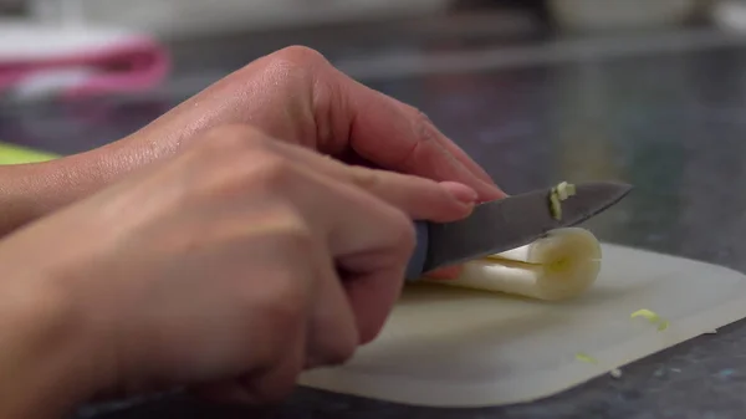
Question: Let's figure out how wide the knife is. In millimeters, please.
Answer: 20 mm

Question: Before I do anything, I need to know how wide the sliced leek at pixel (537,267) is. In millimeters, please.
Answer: 25 mm

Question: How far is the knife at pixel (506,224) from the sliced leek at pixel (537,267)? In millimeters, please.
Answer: 49 mm

